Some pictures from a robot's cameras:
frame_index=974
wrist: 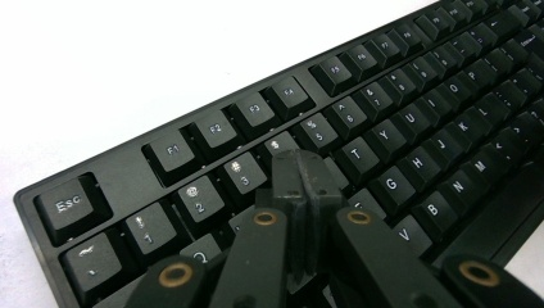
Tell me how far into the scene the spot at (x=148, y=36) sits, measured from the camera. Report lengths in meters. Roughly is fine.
I'd estimate 0.15 meters.
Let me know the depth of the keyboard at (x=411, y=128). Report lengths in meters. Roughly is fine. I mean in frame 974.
That's 0.13 meters.
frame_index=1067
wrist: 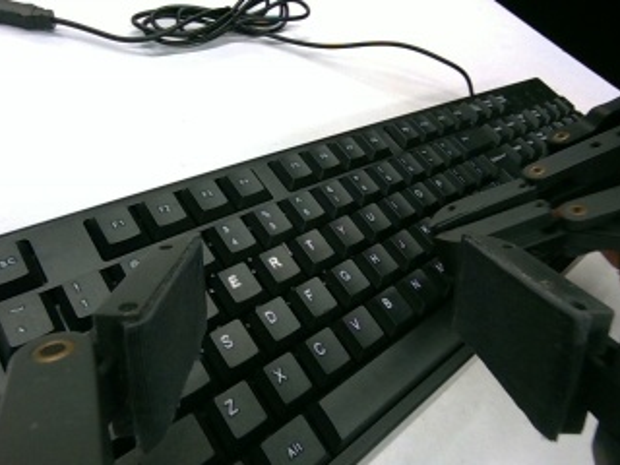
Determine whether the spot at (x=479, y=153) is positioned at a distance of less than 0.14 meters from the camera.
no
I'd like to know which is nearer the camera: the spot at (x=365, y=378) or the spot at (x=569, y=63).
I'd say the spot at (x=365, y=378).
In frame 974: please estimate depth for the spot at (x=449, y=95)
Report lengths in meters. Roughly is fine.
0.14 meters.
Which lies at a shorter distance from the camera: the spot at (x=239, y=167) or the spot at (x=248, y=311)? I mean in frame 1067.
Looks like the spot at (x=248, y=311).
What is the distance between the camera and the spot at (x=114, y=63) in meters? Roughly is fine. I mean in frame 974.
Maybe 0.14 meters.
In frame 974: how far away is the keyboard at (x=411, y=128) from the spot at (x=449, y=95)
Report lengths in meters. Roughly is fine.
They're about 0.04 meters apart.
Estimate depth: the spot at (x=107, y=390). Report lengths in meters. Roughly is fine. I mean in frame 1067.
0.06 meters or so.
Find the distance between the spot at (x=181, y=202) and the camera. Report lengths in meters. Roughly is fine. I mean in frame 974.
The camera is 0.10 meters from the spot at (x=181, y=202).
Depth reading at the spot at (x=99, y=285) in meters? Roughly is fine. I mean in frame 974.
Estimated at 0.08 meters.
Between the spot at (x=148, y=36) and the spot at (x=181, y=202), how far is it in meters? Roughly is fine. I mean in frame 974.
Straight line: 0.10 meters.
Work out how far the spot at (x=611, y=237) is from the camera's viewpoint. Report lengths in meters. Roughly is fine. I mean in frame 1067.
Roughly 0.15 meters from the viewpoint.
